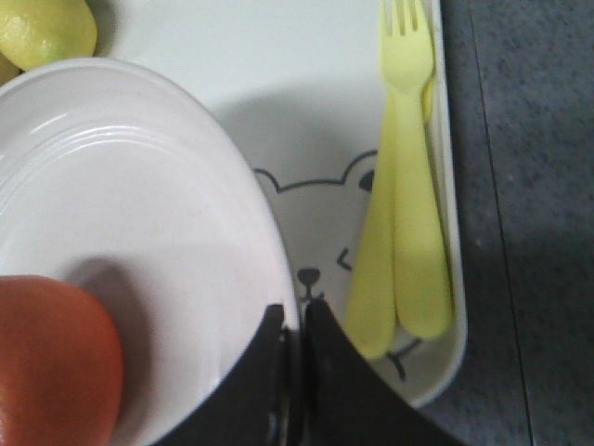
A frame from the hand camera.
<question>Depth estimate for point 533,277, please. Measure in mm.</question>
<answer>181 mm</answer>
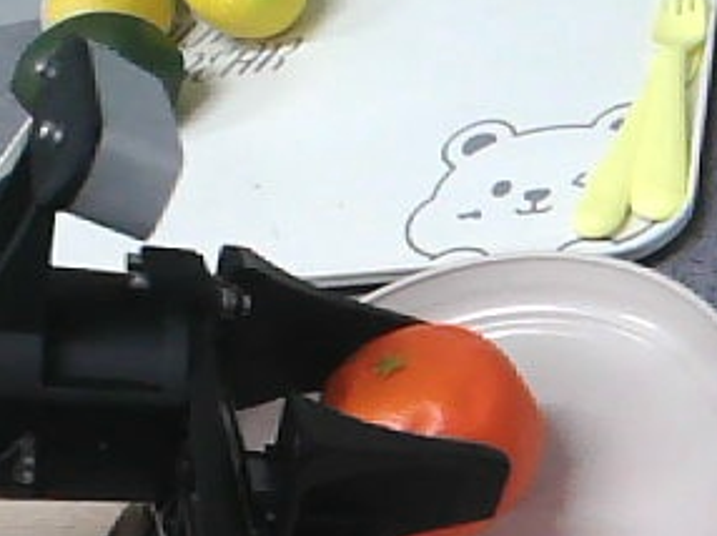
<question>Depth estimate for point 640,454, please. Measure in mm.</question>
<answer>396 mm</answer>
